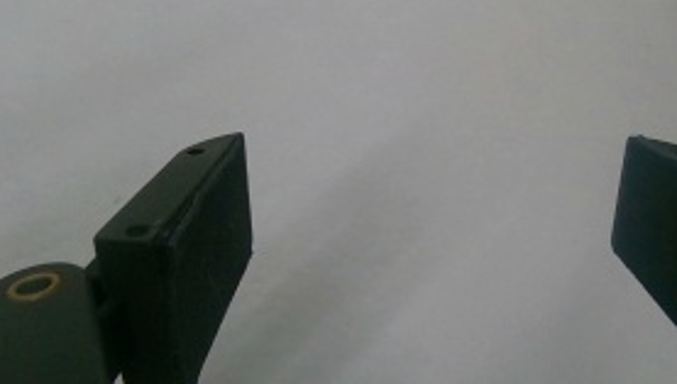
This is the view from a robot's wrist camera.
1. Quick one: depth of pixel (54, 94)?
Close to 0.164 metres.
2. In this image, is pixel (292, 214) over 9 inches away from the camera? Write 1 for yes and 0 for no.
0
